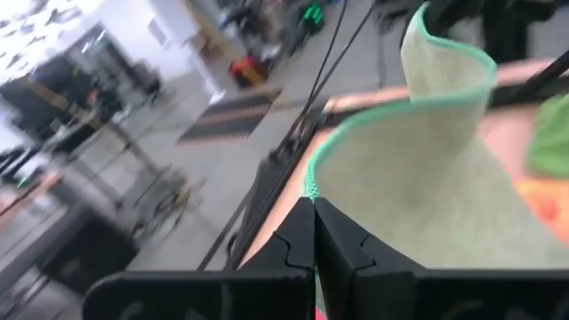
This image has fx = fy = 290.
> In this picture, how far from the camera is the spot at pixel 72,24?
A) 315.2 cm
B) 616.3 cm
A)
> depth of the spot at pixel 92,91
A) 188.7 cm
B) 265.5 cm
B)
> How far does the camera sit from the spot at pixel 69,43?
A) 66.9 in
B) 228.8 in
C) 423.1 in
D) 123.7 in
D)
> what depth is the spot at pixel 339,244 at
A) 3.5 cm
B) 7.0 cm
B)
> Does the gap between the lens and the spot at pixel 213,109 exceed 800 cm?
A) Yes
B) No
B)
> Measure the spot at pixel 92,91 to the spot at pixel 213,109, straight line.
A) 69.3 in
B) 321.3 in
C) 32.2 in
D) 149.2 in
A)
